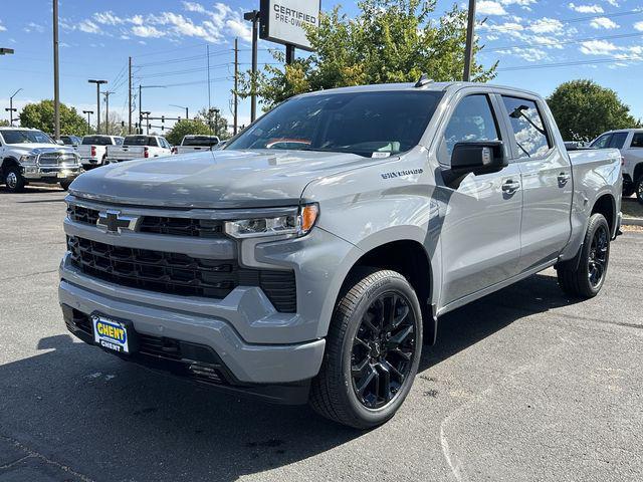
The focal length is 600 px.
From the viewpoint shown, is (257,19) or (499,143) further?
(257,19)

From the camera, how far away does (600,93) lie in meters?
45.8

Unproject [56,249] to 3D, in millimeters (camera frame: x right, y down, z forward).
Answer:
(-3775, 122, 8547)

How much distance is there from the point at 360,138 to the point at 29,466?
263 centimetres

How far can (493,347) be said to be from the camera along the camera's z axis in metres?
4.62

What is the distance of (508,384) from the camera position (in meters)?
3.90

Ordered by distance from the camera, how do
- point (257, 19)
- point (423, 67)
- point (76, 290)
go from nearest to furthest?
point (76, 290) < point (423, 67) < point (257, 19)

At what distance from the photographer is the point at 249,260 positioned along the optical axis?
2.68 m

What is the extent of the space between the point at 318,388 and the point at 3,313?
365 cm

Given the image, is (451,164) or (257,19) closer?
(451,164)

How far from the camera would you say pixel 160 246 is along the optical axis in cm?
283

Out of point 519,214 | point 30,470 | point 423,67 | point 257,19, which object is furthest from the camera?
point 257,19

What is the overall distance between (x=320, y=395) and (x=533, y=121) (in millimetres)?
3281

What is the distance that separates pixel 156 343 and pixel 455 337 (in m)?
2.73

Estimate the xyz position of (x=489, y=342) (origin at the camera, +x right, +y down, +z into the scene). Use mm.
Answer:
(1331, 807, 4742)

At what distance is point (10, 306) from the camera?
18.2ft

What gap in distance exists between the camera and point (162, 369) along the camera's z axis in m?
2.94

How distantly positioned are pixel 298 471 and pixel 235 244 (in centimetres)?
113

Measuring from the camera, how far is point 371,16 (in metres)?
16.4

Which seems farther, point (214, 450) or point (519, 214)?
point (519, 214)

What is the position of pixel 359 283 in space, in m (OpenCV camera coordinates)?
(0.19, 0.22, 3.04)

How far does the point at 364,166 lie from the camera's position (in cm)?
316

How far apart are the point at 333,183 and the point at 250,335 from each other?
821 millimetres
